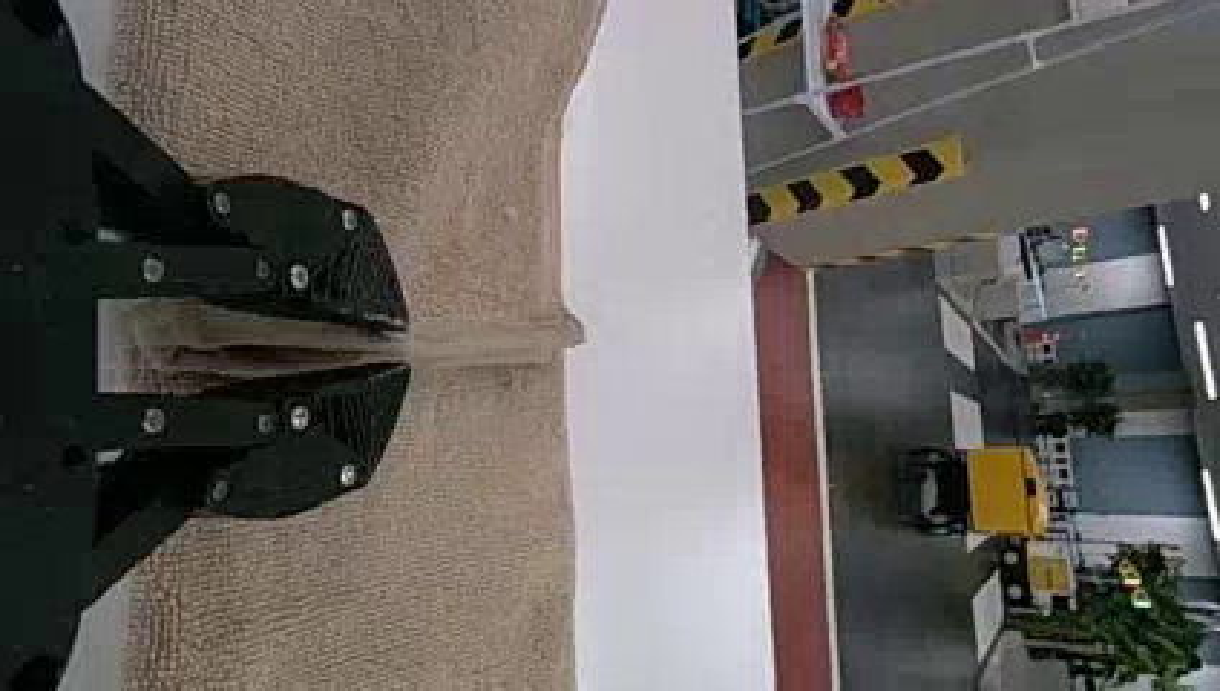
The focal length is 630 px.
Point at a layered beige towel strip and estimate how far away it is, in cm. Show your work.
Location: (384, 99)
Endpoints: (130, 344), (565, 344)
Size in the image = 565 - 130 = 435 px
Actual size ≈ 15.0 cm
Depth = focal length * actual size / size in the image = 630 * 15.0 / 435 = 21.7 cm
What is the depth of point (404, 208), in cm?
22.1
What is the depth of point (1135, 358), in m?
12.31
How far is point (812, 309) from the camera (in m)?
3.10
